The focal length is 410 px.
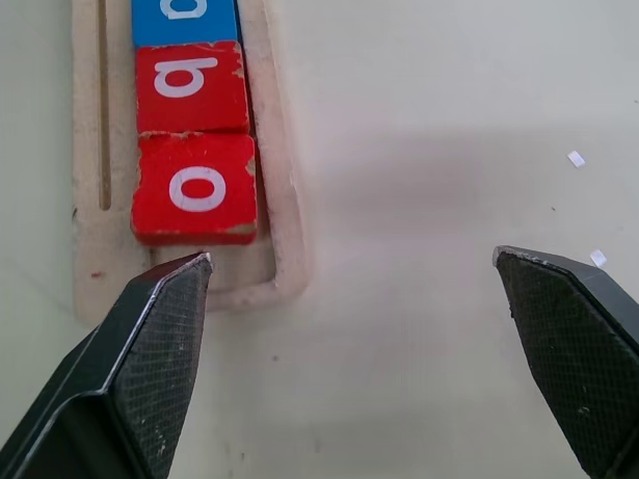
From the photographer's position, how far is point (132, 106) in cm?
11.7

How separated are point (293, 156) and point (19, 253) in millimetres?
76

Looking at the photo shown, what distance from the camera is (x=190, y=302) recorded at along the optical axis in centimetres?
8.3

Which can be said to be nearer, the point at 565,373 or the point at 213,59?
the point at 565,373

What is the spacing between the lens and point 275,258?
0.107m

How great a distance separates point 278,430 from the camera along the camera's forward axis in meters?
0.098

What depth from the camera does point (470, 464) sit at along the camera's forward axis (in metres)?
0.092

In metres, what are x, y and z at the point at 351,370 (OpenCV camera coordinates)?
(0.008, 0.032, 0.102)

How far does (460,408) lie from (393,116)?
82 millimetres

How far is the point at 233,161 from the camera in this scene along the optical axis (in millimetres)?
105

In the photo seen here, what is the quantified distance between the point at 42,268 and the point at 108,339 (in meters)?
0.058

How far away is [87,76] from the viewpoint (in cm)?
12.1

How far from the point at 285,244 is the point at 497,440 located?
6.8cm

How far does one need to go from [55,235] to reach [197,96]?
2.07 inches

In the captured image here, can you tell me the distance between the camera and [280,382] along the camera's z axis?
10.1cm

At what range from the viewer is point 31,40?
12.4 cm

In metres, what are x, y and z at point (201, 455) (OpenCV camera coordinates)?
(-0.028, 0.050, 0.095)

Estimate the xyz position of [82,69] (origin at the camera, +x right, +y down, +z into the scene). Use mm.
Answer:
(-71, -51, 122)

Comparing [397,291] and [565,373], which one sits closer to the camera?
[565,373]

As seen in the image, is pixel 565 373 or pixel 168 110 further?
pixel 168 110

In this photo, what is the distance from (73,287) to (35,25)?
0.087m
